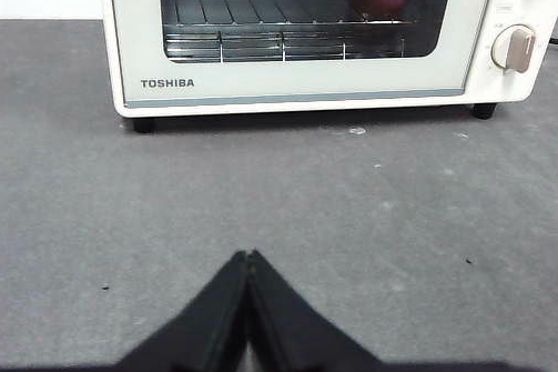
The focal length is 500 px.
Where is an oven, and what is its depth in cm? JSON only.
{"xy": [315, 82], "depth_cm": 41.8}
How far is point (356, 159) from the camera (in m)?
0.41
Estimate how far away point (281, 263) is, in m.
0.31
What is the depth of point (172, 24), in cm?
37.2
